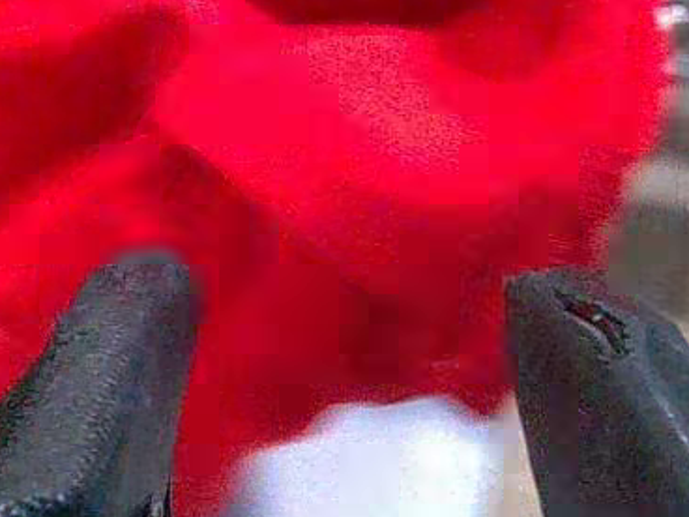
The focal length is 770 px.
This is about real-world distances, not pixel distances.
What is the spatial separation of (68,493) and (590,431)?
0.049 meters

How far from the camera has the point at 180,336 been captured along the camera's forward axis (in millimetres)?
84

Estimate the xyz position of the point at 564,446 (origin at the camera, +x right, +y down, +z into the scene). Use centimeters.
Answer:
(2.3, 2.0, 8.2)

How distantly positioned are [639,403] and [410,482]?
0.608 feet

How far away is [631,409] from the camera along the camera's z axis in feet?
0.231

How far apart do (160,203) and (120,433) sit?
69mm

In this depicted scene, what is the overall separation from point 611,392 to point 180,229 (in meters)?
0.075

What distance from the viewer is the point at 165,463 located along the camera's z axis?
0.079 m

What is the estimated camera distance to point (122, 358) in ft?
0.227

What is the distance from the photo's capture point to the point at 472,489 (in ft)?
0.811

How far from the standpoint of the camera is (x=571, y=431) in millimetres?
81

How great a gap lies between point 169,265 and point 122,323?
0.016m

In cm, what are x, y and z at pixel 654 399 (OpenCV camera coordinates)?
(2.7, 1.2, 7.0)

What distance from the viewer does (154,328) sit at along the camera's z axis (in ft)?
0.248

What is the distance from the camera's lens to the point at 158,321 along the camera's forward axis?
77 millimetres

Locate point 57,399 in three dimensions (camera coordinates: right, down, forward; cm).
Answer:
(-2.5, 1.2, 6.4)

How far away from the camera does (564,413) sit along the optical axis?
82 mm
